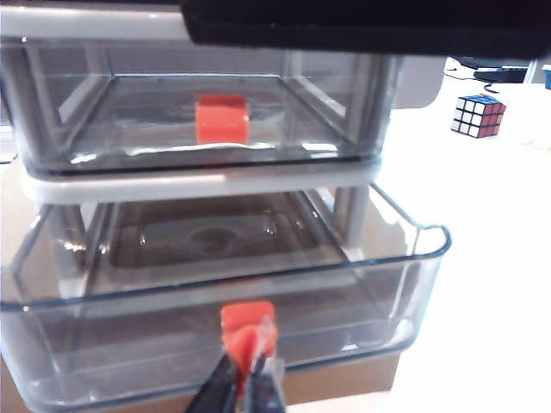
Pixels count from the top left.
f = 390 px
Query: If you stretched a string from the point at x=346, y=181 straight to the point at x=516, y=264, how long would it be?
Result: 0.280 meters
Query: Which of the point at x=535, y=147 or the point at x=375, y=254 is the shorter distance from the camera?
Result: the point at x=375, y=254
Query: Is the point at x=509, y=241 farther from the camera than the point at x=41, y=121?
Result: yes
Query: Camera distance of the point at x=36, y=118?
Result: 0.133 meters
